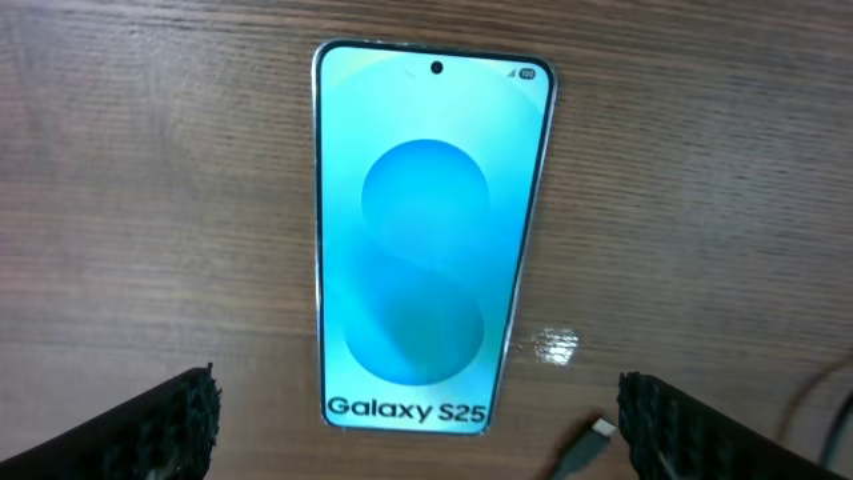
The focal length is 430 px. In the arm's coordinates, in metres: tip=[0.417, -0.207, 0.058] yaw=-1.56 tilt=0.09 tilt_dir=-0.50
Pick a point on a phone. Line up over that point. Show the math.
Phone: at (433, 114)
Spot straight below the gripper: (417, 274)
Gap right in the image ≈ 0.005 m
Gap up in the image ≈ 0.054 m
Image right, in the arm's axes = (cos(yaw), sin(yaw)) = (cos(-1.56), sin(-1.56)) = (0.011, -1.000)
Image up, in the arm's axes = (-sin(yaw), cos(yaw)) = (1.000, 0.011)
Move = gap right × image right + gap up × image up = 0.005 × (0.011, -1.000) + 0.054 × (1.000, 0.011) = (0.054, -0.004) m
Goal = tip + move = (0.417, -0.207) + (0.054, -0.004) = (0.471, -0.211) m
Distance to move = √(0.054² + (-0.004)²) = 0.054 m
Lined up before the move (within 0.02 m)? 0.054 ≥ 0.02, so no
